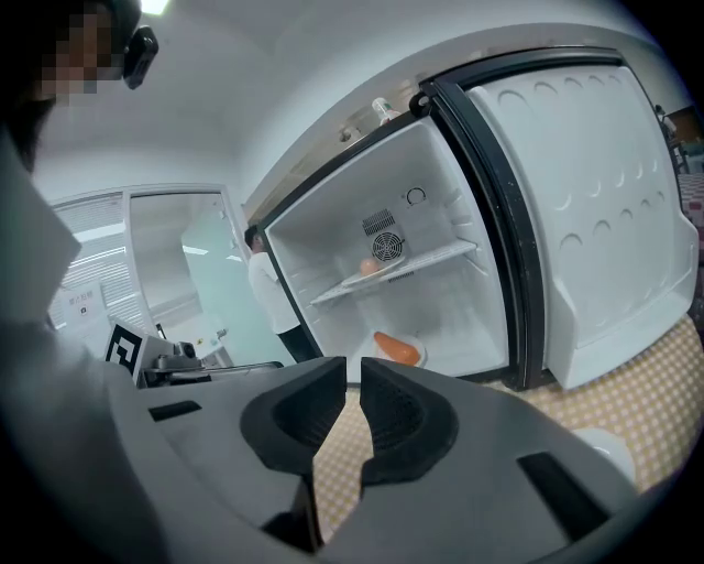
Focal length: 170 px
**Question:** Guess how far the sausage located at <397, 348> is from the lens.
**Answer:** 34.5 cm

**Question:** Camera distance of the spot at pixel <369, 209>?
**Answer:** 44.9 cm

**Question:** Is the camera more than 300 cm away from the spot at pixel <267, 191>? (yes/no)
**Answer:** no

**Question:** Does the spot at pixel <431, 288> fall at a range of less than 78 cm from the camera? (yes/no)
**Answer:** yes

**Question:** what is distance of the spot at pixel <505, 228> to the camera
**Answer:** 14.3 cm

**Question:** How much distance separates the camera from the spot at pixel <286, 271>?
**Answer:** 36.6 cm

